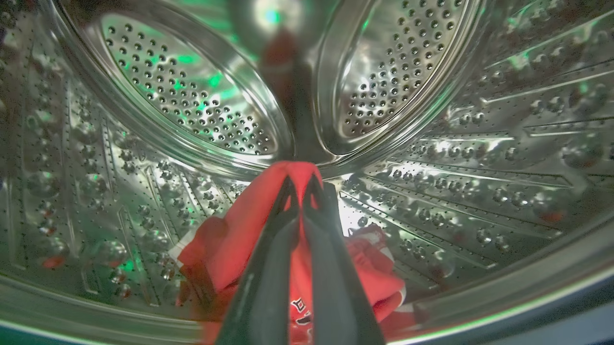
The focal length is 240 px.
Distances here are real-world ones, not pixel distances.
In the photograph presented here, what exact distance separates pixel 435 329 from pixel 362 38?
0.33 meters

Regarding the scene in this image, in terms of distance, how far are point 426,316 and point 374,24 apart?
330 mm

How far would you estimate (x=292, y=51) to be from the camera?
31.5 centimetres

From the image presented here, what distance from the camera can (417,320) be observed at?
0.525 ft

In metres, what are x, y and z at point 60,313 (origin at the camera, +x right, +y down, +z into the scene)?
(-0.139, 0.083, 0.125)

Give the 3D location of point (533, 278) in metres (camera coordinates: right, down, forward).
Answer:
(0.133, 0.065, 0.132)

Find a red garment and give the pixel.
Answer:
(230, 240)

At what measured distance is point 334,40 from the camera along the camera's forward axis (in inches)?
12.41

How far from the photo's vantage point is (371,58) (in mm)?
333

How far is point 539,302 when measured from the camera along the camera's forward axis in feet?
0.39

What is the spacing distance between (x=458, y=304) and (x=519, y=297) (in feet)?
0.12

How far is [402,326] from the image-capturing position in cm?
15.9

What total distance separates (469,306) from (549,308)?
44 mm

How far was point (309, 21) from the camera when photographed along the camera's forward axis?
295 millimetres

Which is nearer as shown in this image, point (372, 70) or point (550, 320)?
point (550, 320)

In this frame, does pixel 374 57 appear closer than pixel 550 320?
No

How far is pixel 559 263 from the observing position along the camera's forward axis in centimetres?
12.7
